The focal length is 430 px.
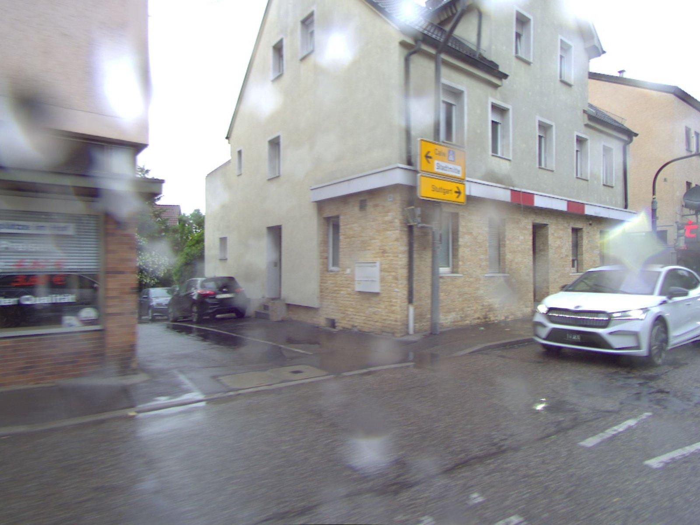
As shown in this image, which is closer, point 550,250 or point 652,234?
point 550,250

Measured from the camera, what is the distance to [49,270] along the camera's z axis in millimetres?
6086

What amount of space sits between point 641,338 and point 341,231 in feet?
21.6

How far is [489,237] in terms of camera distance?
1207 cm

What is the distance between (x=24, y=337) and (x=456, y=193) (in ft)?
27.2

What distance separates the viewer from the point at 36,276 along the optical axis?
5877 millimetres

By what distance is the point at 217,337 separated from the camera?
46.1ft

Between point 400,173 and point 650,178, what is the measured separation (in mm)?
14912

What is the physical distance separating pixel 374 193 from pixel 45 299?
667 cm

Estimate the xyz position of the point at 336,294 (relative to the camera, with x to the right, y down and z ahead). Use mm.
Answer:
(-357, 796, 11199)

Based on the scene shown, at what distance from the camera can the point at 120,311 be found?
5938 mm

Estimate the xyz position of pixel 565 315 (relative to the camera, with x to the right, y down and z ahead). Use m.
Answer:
(3.92, 0.93, 7.94)

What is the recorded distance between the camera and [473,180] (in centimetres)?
1066

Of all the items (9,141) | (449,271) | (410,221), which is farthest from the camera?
(449,271)

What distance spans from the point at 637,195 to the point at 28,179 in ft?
82.8

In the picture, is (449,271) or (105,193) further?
(449,271)

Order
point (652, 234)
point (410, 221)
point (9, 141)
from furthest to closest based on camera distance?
point (652, 234) → point (410, 221) → point (9, 141)

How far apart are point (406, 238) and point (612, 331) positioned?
423 centimetres

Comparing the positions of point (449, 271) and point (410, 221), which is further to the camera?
point (449, 271)

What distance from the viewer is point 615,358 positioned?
733 centimetres

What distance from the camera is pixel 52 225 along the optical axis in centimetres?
564

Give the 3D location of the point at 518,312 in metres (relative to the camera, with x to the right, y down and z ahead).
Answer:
(4.83, 1.37, 12.51)

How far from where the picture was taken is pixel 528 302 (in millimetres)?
12873
